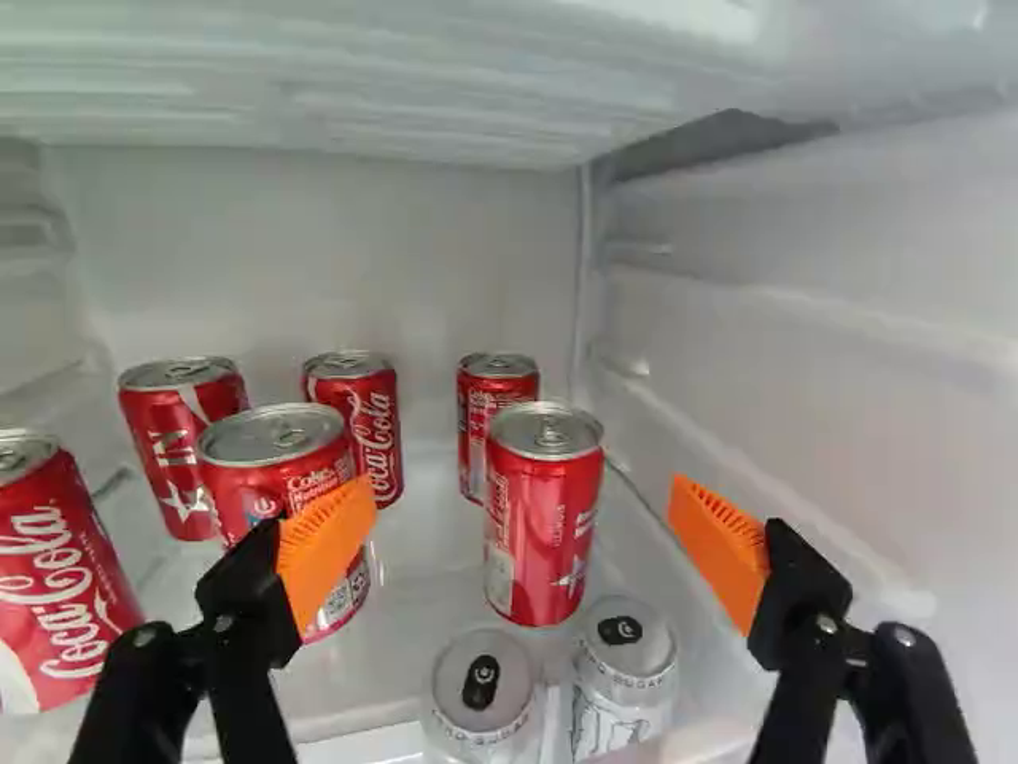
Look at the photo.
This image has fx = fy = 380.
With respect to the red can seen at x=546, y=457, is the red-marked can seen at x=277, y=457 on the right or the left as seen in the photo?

Left.

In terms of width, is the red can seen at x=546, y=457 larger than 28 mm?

Yes.

